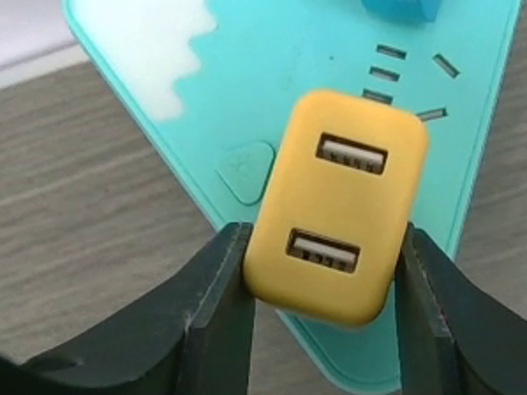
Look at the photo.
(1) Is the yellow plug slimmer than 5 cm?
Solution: yes
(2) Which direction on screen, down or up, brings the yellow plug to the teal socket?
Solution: up
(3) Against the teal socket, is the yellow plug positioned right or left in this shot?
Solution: right
